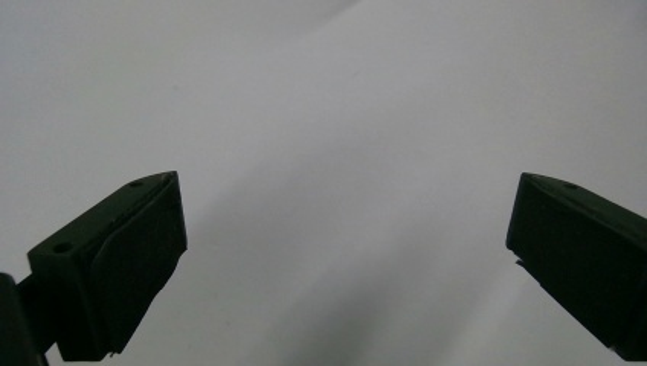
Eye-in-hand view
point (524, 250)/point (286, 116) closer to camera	Point (524, 250)
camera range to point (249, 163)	17.5 centimeters
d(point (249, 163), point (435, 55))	13.9 centimeters
